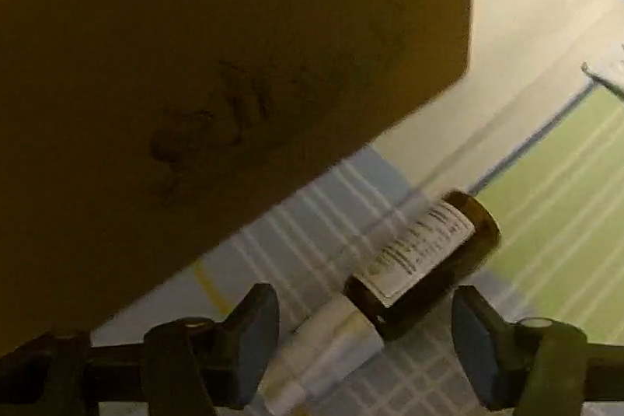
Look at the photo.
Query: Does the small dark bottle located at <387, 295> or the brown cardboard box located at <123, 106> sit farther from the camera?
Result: small dark bottle
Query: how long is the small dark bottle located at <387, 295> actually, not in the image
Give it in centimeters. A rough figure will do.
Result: 8
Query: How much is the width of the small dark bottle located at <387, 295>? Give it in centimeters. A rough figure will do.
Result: 2
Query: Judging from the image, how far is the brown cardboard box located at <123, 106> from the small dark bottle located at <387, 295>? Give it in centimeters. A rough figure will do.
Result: 9
